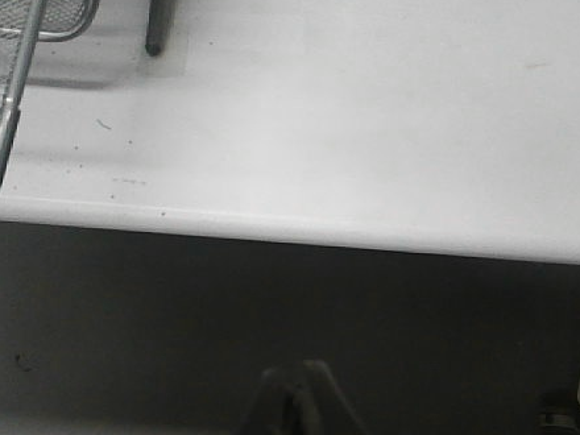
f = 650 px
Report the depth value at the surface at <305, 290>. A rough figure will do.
1092 mm.
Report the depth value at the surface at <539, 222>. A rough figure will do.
376 mm.
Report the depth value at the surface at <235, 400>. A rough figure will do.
1034 mm.
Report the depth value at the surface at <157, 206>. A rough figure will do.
380 mm.
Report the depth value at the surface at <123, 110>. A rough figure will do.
405 mm.
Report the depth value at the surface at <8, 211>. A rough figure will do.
384 mm.
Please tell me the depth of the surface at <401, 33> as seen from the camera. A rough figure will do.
428 mm.
